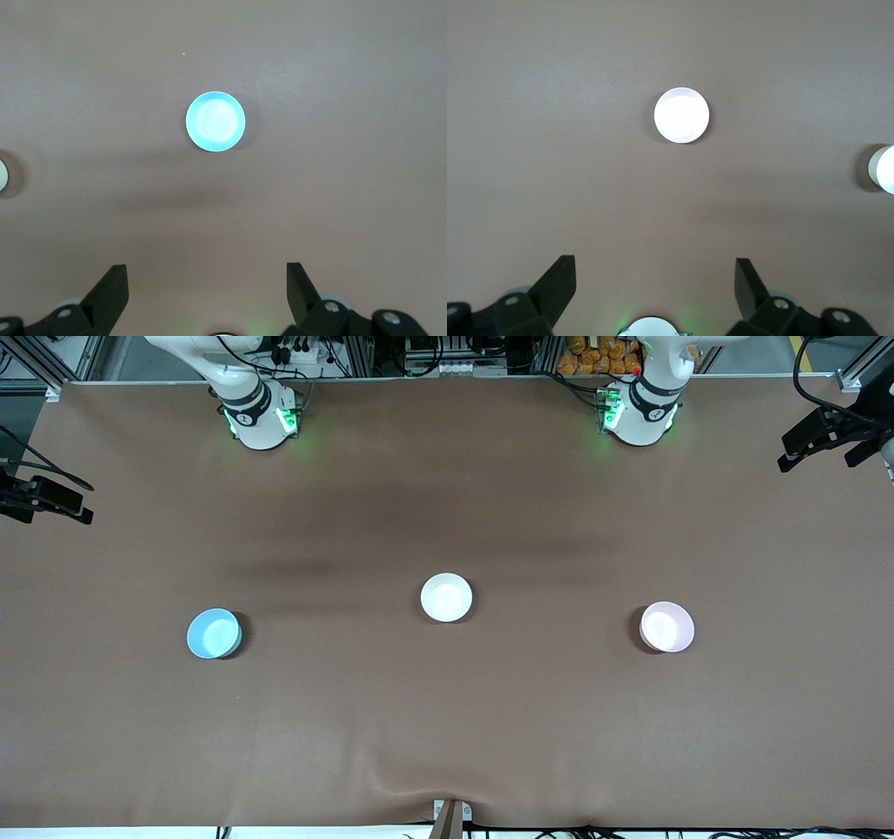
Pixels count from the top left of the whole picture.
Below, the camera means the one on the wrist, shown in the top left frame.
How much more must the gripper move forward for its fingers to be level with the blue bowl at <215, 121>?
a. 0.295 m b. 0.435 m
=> b. 0.435 m
